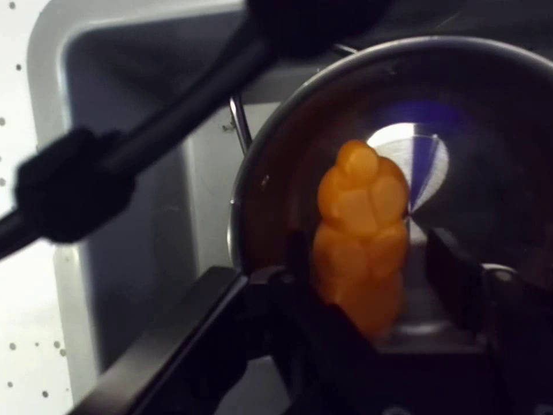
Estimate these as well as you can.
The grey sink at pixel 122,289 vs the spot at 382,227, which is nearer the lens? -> the spot at 382,227
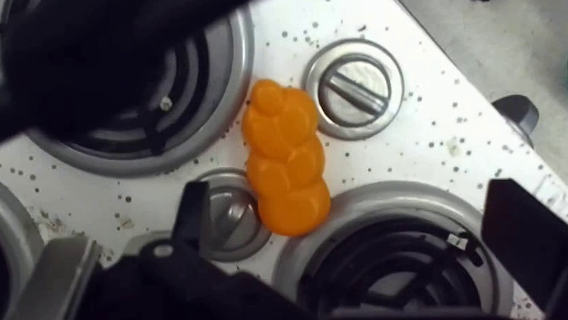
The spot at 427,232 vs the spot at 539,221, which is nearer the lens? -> the spot at 539,221
